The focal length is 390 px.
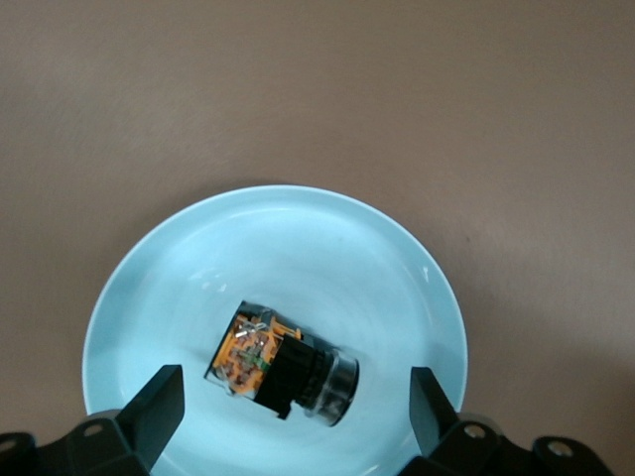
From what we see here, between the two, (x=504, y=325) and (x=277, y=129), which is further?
(x=504, y=325)

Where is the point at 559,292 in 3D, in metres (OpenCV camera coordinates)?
(0.137, 0.029, 0.219)

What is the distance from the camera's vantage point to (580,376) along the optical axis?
0.744 ft

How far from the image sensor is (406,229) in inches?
8.10

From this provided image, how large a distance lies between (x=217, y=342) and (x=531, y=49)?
0.23 m

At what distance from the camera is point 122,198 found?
0.620ft

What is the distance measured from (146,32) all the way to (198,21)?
0.03 meters

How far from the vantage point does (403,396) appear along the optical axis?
21.0 centimetres

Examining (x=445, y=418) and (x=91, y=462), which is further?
(x=445, y=418)

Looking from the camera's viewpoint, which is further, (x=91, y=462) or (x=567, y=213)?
(x=567, y=213)

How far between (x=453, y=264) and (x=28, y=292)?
22.0cm

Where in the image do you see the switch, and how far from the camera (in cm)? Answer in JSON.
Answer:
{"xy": [282, 368], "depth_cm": 17.5}

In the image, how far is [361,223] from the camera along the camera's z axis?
0.19 m

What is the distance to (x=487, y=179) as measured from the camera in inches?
8.12

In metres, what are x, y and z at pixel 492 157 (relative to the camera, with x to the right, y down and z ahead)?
(0.092, -0.046, 0.205)

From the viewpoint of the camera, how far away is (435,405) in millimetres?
120

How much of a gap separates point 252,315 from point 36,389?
12.1 cm

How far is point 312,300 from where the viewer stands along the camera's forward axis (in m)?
0.20
